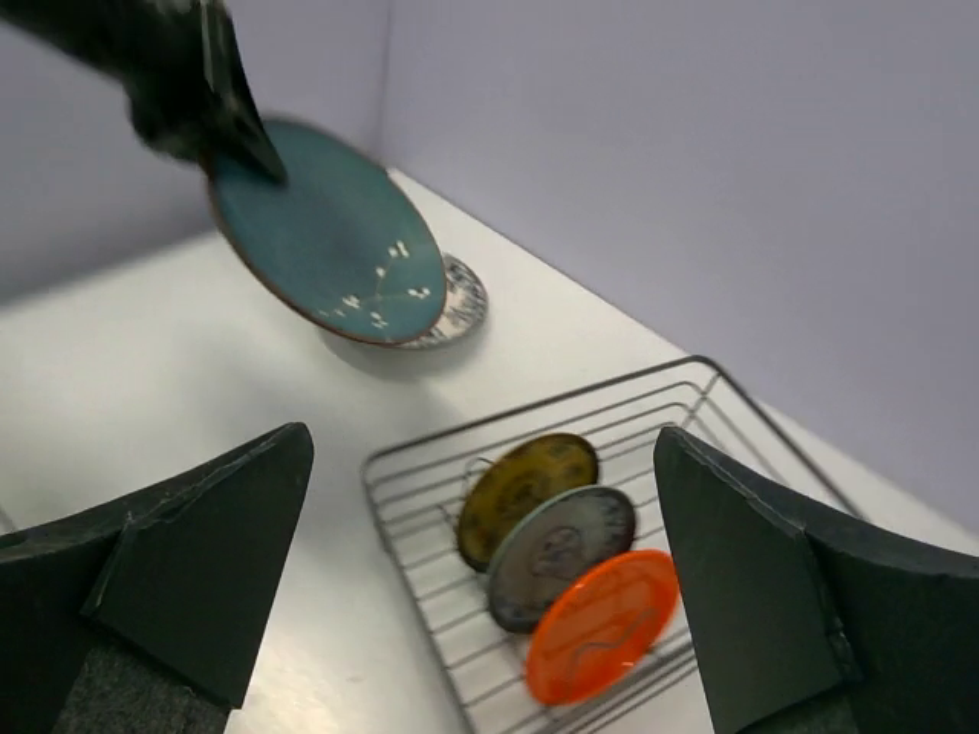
Centring the large dark teal plate near (338, 243) horizontally in the frame: does it need to travel right or left?
1) right
2) left
=> 1
If the orange plate near (614, 615) moves to the left, does it get farther from the gripper?
1) Yes
2) No
=> 2
To come in line with the stationary gripper, must the mustard-yellow plate near (552, 465) move to the left?
1) No
2) Yes
=> 2
